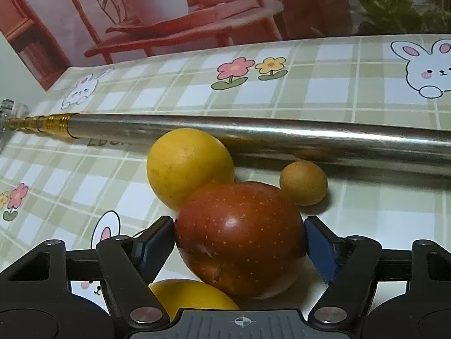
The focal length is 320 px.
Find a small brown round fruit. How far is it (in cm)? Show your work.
Location: (303, 182)
Edge pixels: (288, 164), (321, 200)
Size in pixels = sqrt((321 - 288)^2 + (200 - 164)^2) = 49 px
Physical size ≈ 2.9 cm
Distance from the camera = focal length * physical size / size in pixels = 320 * 2.9 / 49 = 18.9 cm
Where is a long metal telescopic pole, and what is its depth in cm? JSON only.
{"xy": [338, 140], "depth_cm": 17.9}
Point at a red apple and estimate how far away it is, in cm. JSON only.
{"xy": [241, 234], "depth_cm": 11.5}
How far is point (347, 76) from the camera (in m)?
0.252
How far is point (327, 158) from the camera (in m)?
0.185
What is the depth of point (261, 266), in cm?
11.3
